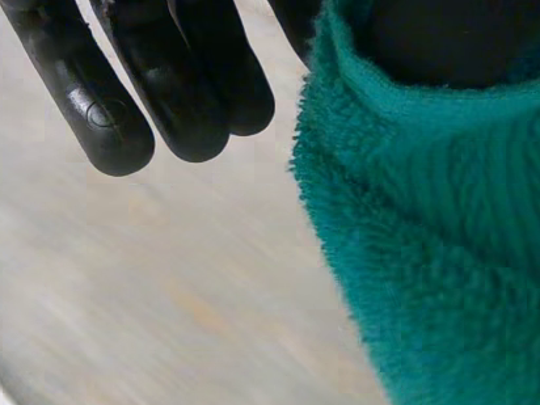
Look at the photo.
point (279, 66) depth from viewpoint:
61.4cm
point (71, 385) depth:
59.4cm
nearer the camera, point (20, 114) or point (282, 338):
Point (282, 338)
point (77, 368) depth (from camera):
59.5cm
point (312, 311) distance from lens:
55.0cm
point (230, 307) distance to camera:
57.0cm
